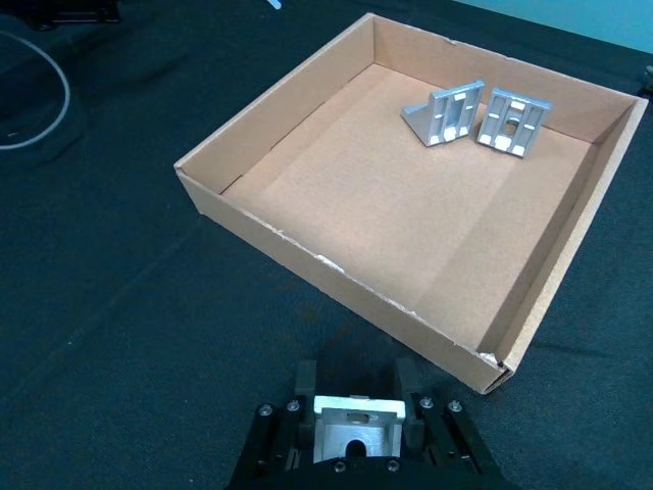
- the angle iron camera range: 15.8 centimeters.
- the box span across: 20.0 centimeters.
